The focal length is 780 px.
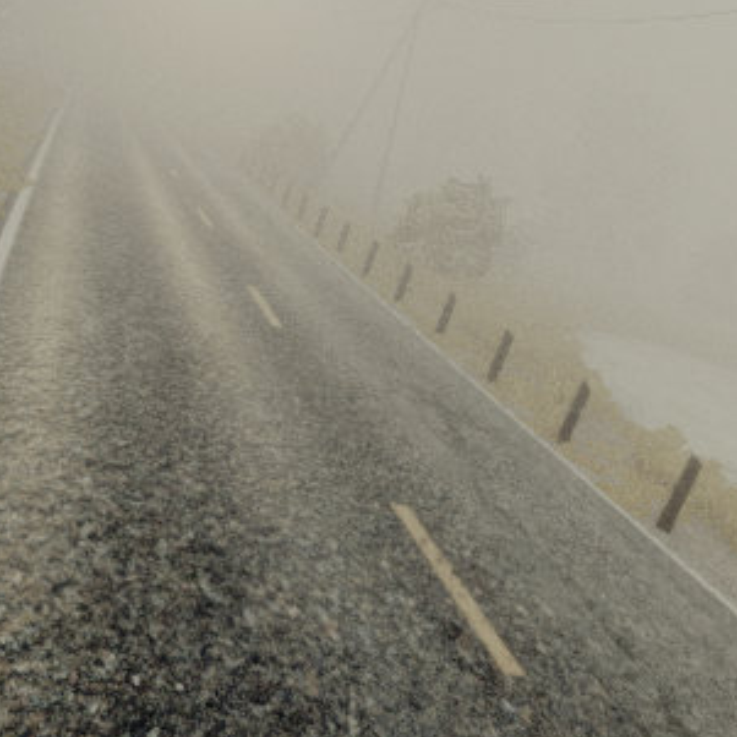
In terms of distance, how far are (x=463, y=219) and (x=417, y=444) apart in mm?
18678

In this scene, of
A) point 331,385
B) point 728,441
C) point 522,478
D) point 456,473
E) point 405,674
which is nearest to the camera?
point 405,674

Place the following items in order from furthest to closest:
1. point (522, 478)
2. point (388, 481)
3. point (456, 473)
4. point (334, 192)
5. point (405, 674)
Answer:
point (334, 192), point (522, 478), point (456, 473), point (388, 481), point (405, 674)

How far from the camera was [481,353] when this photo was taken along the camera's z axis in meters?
16.2

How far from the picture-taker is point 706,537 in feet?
33.2

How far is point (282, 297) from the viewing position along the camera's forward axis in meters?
13.6

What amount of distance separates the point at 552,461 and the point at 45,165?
46.5 feet

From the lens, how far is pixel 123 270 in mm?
11737

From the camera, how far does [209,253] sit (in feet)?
49.4

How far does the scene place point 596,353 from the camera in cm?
2566

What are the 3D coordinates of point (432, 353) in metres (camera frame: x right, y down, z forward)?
(1.20, -0.26, 14.12)

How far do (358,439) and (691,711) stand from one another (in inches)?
162

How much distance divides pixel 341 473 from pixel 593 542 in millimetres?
2778

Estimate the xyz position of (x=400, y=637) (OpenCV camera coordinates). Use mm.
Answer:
(221, 1742, 5028)

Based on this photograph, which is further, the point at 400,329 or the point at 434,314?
the point at 434,314

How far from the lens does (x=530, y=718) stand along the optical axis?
4.64 m

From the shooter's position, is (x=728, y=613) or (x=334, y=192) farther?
(x=334, y=192)

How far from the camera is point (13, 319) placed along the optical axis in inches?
333

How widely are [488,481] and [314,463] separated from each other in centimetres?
220

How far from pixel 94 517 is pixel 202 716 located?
187cm

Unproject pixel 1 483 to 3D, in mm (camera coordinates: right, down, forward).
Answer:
(-2406, 768, 5415)

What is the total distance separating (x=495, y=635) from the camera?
213 inches

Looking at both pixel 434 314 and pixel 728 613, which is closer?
pixel 728 613
